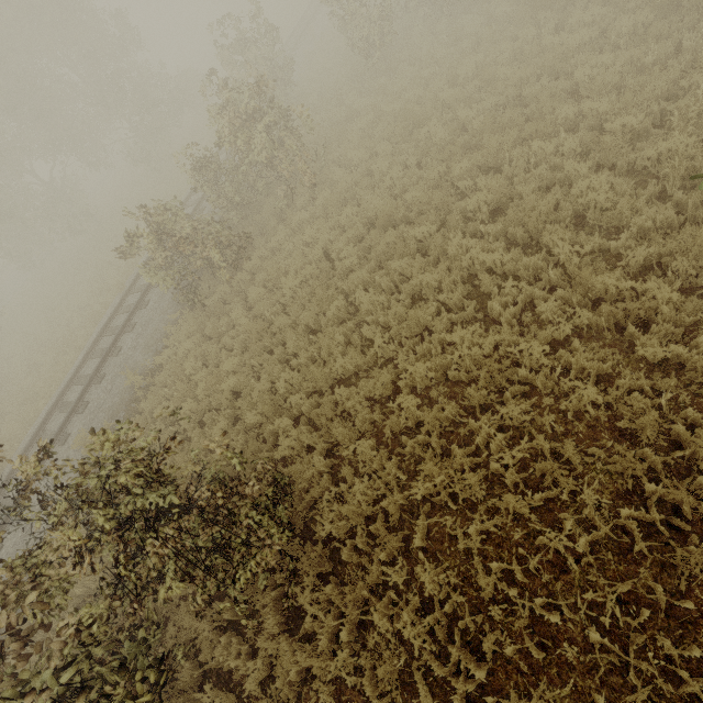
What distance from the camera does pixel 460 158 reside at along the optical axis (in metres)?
8.90

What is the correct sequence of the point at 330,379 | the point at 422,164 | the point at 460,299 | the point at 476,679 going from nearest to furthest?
the point at 476,679, the point at 460,299, the point at 330,379, the point at 422,164

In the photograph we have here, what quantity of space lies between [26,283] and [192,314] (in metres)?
23.7

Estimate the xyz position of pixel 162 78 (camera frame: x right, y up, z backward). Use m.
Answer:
(-12.61, 18.16, -23.39)

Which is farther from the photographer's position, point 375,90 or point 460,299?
point 375,90

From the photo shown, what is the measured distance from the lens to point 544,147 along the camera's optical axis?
7605 mm

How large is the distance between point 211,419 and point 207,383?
0.91 metres

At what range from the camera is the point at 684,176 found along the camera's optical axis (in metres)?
5.87

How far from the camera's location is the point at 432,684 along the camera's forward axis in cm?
445

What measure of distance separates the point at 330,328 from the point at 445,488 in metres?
4.23

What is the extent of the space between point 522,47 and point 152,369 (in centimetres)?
1533

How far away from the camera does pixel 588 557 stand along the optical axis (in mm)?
4363

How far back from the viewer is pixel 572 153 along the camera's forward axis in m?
7.53

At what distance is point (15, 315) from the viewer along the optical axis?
74.8 ft

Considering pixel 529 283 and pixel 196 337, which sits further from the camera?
pixel 196 337

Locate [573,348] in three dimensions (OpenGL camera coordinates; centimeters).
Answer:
(352, 4, -555)

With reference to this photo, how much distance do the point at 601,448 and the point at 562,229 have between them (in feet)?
13.8

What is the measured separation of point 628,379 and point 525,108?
8277 millimetres

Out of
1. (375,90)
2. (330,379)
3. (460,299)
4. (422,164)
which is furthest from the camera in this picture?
(375,90)

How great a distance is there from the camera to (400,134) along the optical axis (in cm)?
1160

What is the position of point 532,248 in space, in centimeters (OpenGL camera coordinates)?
(364, 207, -709)

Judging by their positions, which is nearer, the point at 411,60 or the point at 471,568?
the point at 471,568
